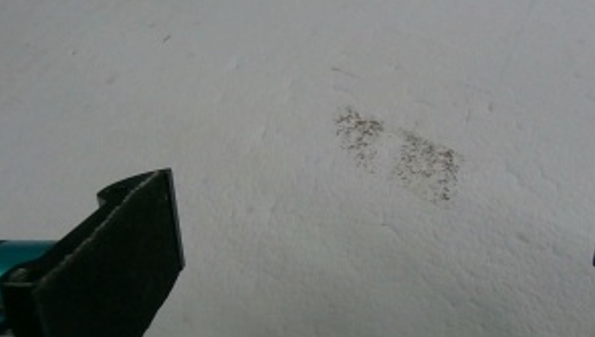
**Who's closer to the camera, the point at x=226, y=162 or the point at x=134, y=245? Answer in JSON.**
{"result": "point at x=134, y=245"}

**Distance of the point at x=134, y=245 relative to the point at x=136, y=51 in mm? Answer in JSON.**
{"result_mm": 155}

**Tell me: the point at x=454, y=323 or the point at x=249, y=210, which is nearer the camera? Answer in JSON.**
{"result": "point at x=454, y=323"}

**What's the distance to the point at x=384, y=277 from the camera position in mm? Answer in JSON.**
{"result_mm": 132}

**How far from the camera would you say the point at x=287, y=176 is in mm? Answer in JSON.**
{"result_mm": 159}

